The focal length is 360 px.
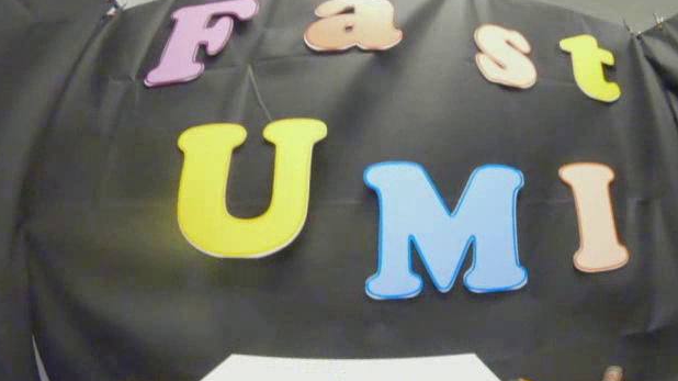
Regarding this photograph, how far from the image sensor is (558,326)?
605 mm

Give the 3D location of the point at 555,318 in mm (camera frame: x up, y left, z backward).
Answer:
(-316, -468, -612)

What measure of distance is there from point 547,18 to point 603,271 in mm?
895

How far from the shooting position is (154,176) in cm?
73.0

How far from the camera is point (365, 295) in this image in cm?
66.4

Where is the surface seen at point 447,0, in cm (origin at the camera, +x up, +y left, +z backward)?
(65.7, -27.8, -87.3)

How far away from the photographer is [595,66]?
2.588ft

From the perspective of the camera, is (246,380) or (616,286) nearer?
(246,380)

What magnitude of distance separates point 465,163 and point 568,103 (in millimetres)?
385

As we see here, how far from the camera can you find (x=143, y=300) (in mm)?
655

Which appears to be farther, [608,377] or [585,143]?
[585,143]

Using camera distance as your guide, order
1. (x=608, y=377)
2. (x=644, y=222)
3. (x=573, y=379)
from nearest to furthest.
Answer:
(x=608, y=377)
(x=573, y=379)
(x=644, y=222)

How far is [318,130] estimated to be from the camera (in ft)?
2.51

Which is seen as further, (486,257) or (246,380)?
(486,257)

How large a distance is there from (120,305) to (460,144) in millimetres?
881

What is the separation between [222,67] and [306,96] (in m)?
0.26

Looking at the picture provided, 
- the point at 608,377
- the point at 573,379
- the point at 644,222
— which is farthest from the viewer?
the point at 644,222

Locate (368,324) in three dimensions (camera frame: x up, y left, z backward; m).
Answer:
(-0.301, -0.050, -0.650)

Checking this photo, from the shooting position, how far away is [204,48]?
0.85 metres

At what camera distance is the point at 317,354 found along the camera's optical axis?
640 mm

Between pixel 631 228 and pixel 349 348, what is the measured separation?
0.76m

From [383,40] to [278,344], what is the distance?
845 mm

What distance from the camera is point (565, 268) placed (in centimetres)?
64.3
